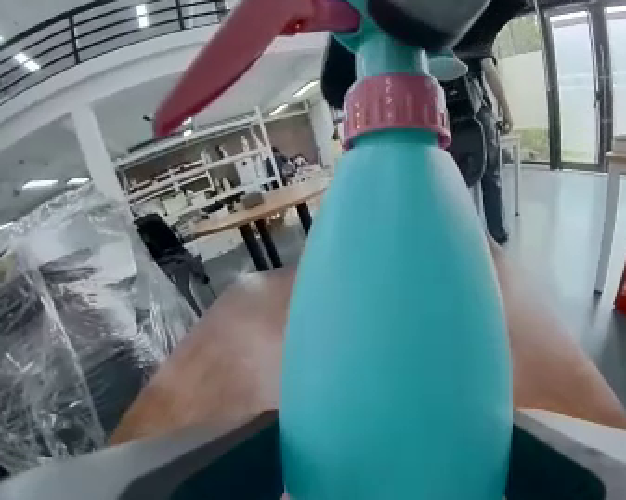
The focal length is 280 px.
Query: Find the pink collar. Give the pixel, then the depth in cm.
Result: <396, 108>, 7.6 centimetres
Query: What's the z-distance of the spot at <617, 118> from the camera, in cm? Tell me briefly.
Result: Close to 209.5 centimetres.
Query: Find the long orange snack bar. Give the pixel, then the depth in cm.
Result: I don't see the long orange snack bar anywhere in the frame.
